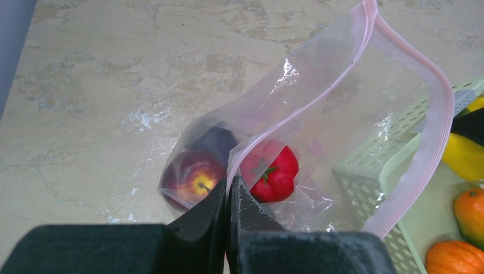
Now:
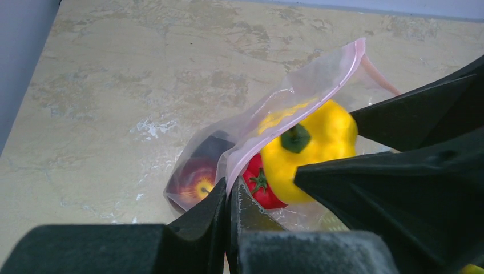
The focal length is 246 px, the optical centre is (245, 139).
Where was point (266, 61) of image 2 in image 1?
[264, 40]
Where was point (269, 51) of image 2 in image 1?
[268, 29]
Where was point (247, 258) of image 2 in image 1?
on the gripper
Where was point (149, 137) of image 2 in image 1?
[142, 128]
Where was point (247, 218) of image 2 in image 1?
on the gripper
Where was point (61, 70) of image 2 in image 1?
[47, 60]
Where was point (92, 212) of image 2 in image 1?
[87, 208]
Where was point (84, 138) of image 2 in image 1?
[74, 132]
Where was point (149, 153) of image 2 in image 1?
[143, 145]
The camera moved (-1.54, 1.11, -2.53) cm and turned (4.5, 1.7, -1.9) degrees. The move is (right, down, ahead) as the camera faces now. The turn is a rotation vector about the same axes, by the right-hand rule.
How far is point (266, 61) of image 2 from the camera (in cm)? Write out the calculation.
In image 1: (264, 40)
Lens distortion: small
With the camera's turn undone = (264, 40) rotated by (-4.5, -1.7, 1.9) degrees = (259, 63)
Shift in x = 259 - 266 = -7 px, too small to triangulate
Estimated depth: about 51.9 cm
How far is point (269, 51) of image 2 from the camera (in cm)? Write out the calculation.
In image 1: (268, 29)
Lens distortion: small
With the camera's turn undone = (268, 29) rotated by (-4.5, -1.7, 1.9) degrees = (263, 52)
Shift in x = 263 - 269 = -6 px, too small to triangulate
Estimated depth: about 53.1 cm
